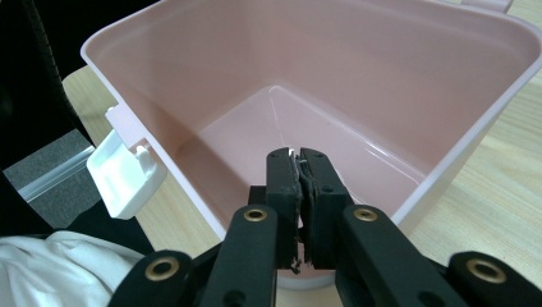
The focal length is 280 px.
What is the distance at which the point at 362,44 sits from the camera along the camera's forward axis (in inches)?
7.68

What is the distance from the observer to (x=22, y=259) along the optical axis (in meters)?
0.236

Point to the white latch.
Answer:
(124,173)

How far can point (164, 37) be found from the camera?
216 millimetres

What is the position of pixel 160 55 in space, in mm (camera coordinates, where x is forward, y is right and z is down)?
(221, -88, -78)

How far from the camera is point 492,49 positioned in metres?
0.134

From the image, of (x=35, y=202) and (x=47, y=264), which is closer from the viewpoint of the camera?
(x=47, y=264)

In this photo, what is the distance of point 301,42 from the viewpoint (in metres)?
0.247

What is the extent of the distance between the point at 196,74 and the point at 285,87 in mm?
104

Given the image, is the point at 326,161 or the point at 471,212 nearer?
the point at 326,161

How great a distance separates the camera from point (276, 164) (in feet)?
0.312

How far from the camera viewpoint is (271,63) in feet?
0.961

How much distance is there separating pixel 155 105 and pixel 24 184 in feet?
4.088

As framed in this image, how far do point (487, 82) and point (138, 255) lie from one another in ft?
0.955

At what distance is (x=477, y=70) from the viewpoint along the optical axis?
5.69 inches

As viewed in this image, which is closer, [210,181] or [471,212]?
[471,212]

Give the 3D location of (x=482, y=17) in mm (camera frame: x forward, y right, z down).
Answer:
(132, 101, -65)

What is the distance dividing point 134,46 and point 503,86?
0.762 feet
